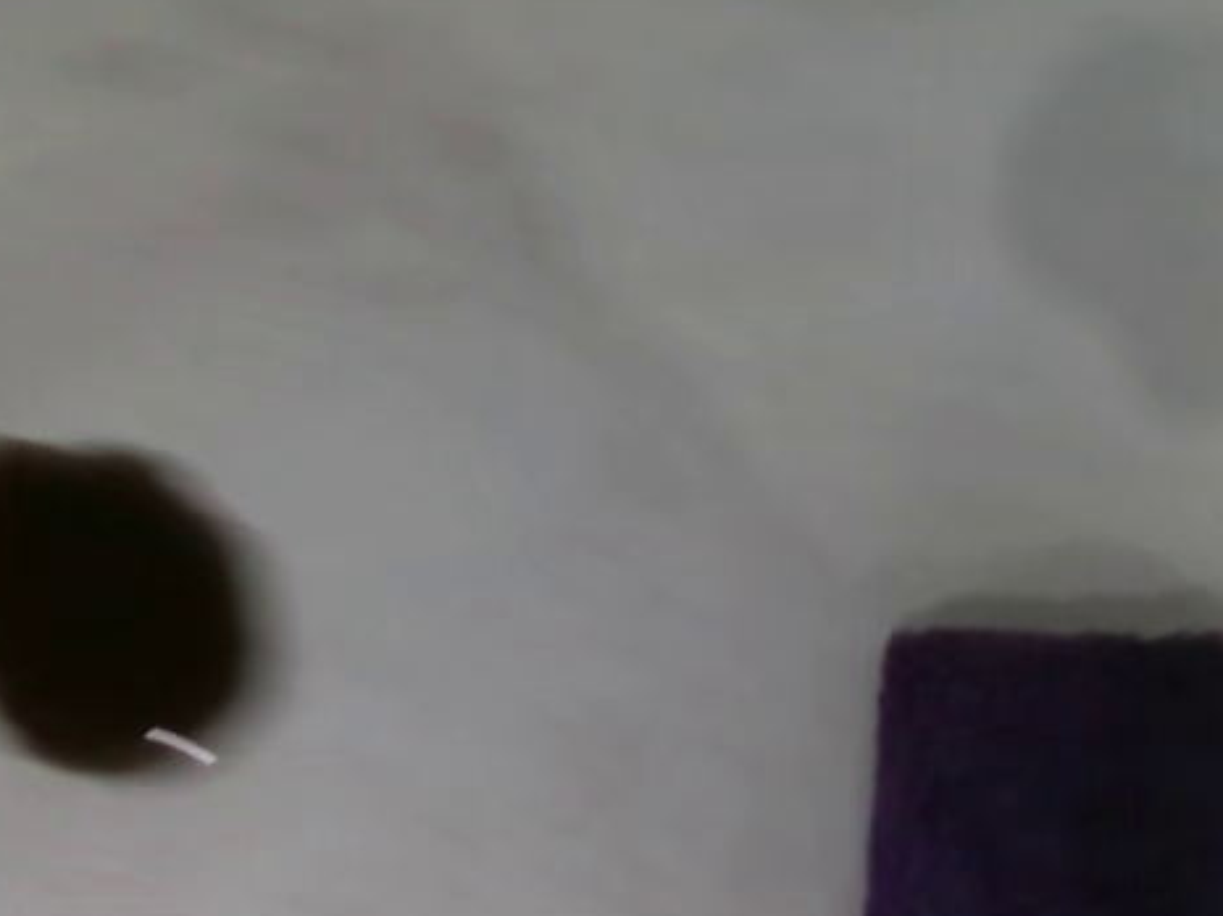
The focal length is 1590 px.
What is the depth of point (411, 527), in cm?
23.8
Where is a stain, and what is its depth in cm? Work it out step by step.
Location: (93, 601)
Endpoints: (43, 759), (150, 460)
Size in pixels = sqrt((150 - 43)**2 + (759 - 460)**2) = 318 px
Real size ~ 4.7 cm
Distance = focal length * real size / size in pixels = 1590 * 4.7 / 318 = 23.5 cm
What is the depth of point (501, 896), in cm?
23.9
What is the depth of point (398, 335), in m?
0.237
